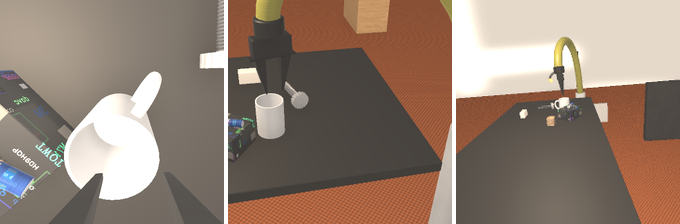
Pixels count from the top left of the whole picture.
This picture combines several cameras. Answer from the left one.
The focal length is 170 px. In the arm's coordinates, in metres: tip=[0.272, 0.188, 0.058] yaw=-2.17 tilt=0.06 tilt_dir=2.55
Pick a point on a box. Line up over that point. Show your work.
Box: pixel (19, 134)
Where the gripper would land: (132, 121)
Error right in the picture ≈ -0.099 m
Error up in the picture ≈ 0.009 m, ignoring height (the point only appears below the landing spot because of the viewpoint)
Picture right, in the arm's axes = (cos(yaw), sin(yaw)) = (cos(-2.17), sin(-2.17)) = (-0.564, -0.826)
Picture up, in the arm's axes = (-sin(yaw), cos(yaw)) = (0.826, -0.564)
Move = error right × picture right + error up × picture up = -0.099 × (-0.564, -0.826) + 0.009 × (0.826, -0.564) = (0.063, 0.077) m
New position = tip + move = (0.272, 0.188) + (0.063, 0.077) = (0.335, 0.265) m
Distance to move = √(0.063² + 0.077²) = 0.099 m
Lined up before moving (within 0.02 m)? 0.099 ≥ 0.02, so no
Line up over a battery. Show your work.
Battery: pixel (5, 176)
Where the gripper would land: (132, 121)
Error right in the picture ≈ -0.107 m
Error up in the picture ≈ -0.022 m
Picture right, in the arm's axes = (cos(yaw), sin(yaw)) = (cos(-2.17), sin(-2.17)) = (-0.564, -0.826)
Picture up, in the arm's axes = (-sin(yaw), cos(yaw)) = (0.826, -0.564)
Move = error right × picture right + error up × picture up = -0.107 × (-0.564, -0.826) + (-0.022) × (0.826, -0.564) = (0.042, 0.101) m
New position = tip + move = (0.272, 0.188) + (0.042, 0.101) = (0.314, 0.289) m
Distance to move = √(0.042² + 0.101²) = 0.109 m
Lined up before moving (within 0.02 m)? 0.109 ≥ 0.02, so no
